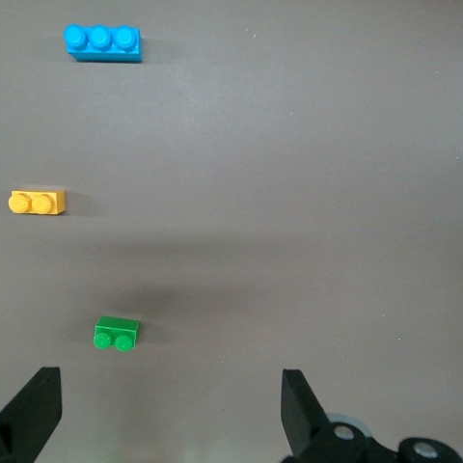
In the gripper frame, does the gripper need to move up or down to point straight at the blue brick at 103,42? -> up
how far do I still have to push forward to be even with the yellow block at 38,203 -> about 354 mm
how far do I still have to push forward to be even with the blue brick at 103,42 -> about 331 mm
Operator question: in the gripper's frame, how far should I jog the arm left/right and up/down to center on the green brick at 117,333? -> 110 mm left; 119 mm down
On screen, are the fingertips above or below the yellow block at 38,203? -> below
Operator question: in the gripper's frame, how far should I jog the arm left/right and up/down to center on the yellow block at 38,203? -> 208 mm left; 76 mm up
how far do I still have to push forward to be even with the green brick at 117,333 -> about 387 mm
